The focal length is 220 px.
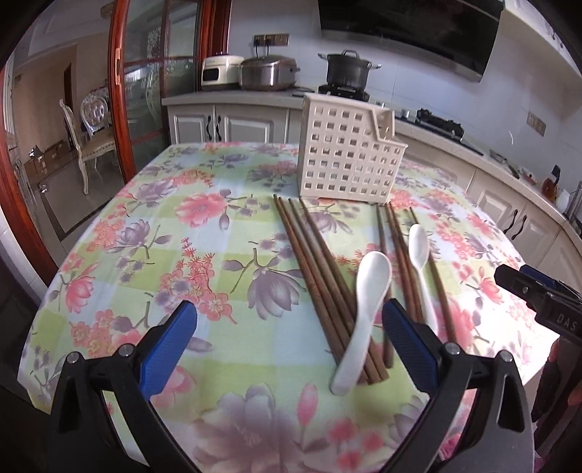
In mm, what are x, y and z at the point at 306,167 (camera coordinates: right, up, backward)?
(22, 98, -294)

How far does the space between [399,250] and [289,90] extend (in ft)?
3.620

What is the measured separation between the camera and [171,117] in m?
1.005

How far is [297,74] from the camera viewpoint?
1124 mm

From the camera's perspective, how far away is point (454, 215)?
1.181ft

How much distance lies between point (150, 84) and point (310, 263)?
1.482 meters

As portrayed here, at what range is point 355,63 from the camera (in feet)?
2.330

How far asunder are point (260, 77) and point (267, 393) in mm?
1200

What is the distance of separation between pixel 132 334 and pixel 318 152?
0.295 meters

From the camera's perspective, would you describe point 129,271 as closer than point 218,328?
No

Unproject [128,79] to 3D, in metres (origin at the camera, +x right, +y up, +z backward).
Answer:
(-0.904, 0.898, -0.763)

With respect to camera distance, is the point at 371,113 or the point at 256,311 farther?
the point at 371,113

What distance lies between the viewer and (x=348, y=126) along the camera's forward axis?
254mm

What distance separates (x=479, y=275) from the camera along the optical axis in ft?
0.784

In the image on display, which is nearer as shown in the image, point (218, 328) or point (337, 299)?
point (218, 328)

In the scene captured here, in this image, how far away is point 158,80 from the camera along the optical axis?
0.963m

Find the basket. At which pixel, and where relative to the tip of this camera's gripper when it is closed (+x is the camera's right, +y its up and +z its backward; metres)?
[349, 156], offset (0.082, 0.147, -0.154)

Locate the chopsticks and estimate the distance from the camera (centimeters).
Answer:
[320,280], 21.3 centimeters

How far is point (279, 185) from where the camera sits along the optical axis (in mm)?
356
